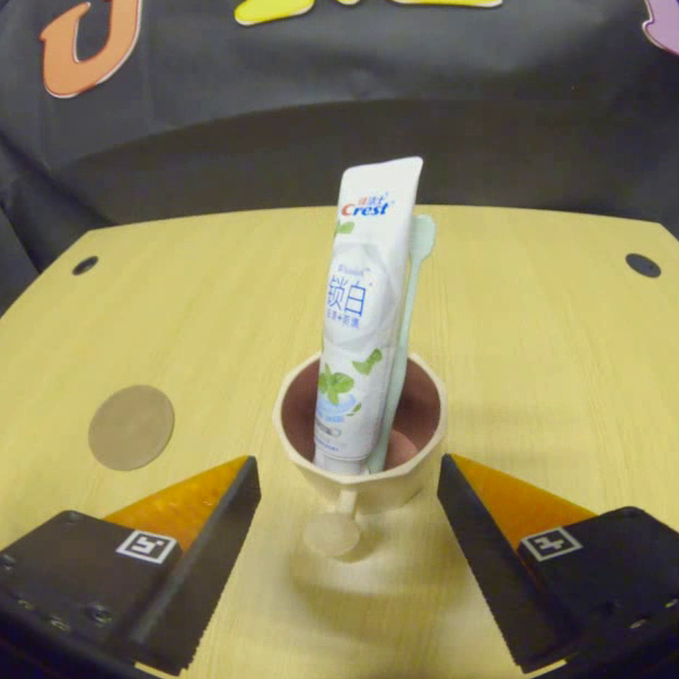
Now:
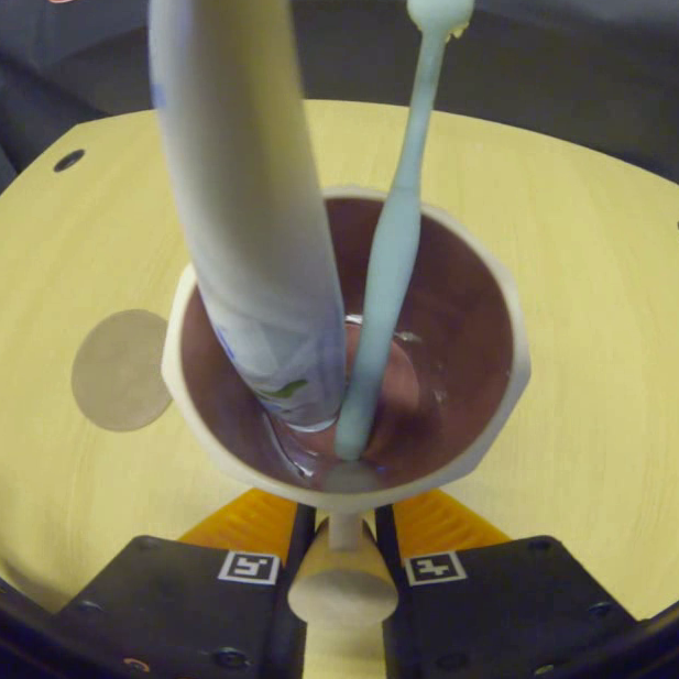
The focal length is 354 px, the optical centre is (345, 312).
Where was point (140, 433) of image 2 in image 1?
[140, 470]
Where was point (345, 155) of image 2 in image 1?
[306, 261]
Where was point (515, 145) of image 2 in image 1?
[450, 223]
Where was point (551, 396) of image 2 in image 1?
[484, 428]
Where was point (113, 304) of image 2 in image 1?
[124, 380]
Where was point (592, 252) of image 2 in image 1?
[522, 300]
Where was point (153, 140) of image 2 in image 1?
[156, 250]
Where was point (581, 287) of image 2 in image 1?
[510, 332]
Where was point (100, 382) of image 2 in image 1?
[111, 436]
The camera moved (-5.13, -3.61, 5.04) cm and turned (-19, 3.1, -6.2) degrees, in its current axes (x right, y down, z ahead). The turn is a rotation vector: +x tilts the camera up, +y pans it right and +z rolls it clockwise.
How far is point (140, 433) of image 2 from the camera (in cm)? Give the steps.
Match in image 1: (140, 470)
Lens distortion: too large to triangulate
Depth ≈ 17.5 cm
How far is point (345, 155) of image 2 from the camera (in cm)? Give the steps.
Match in image 1: (306, 261)
Lens distortion: too large to triangulate
Depth ≈ 28.3 cm
